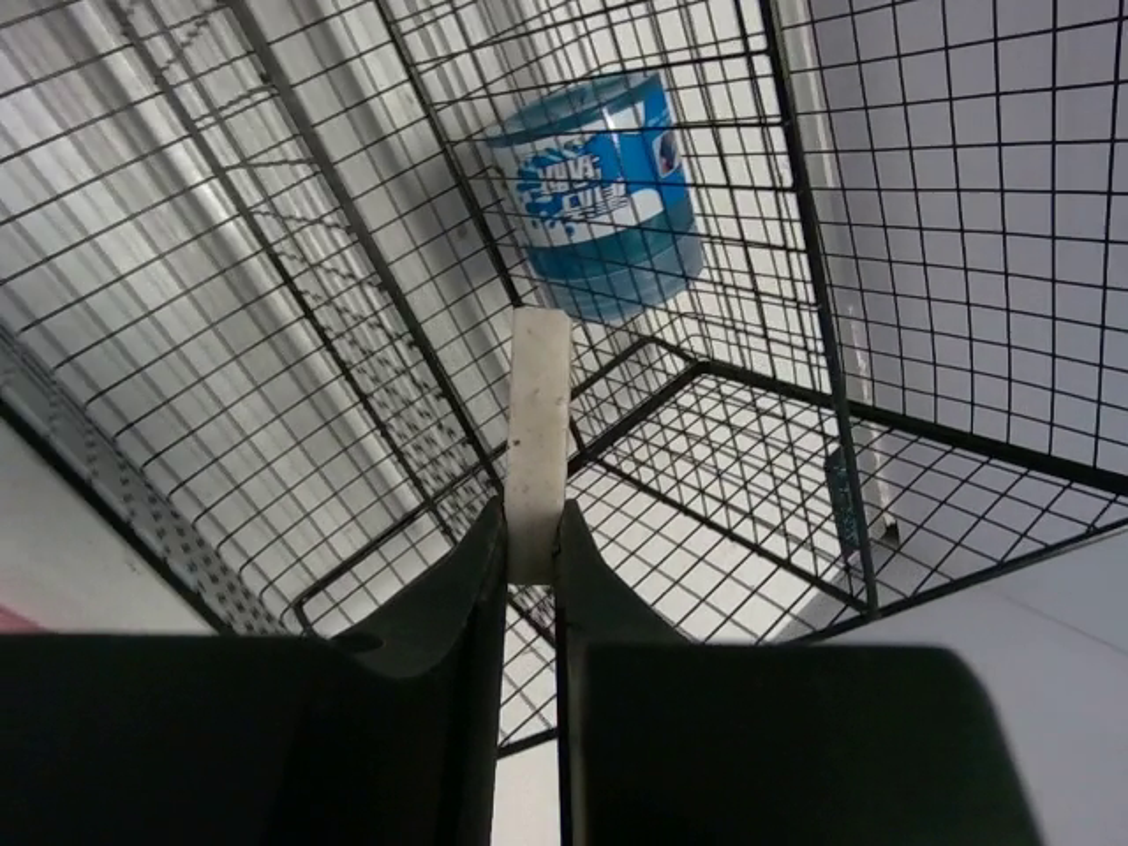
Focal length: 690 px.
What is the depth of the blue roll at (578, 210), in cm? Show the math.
Real size ≈ 6.1 cm
Edges: (521, 235), (685, 166)
Size in the image = √((685 - 521)² + (235 - 166)²) = 178 px
Depth = focal length · real size / size in the image = 690 · 6.1 / 178 = 23.6 cm
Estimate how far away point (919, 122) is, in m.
0.39
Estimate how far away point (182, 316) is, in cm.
25.2
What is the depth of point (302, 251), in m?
0.27
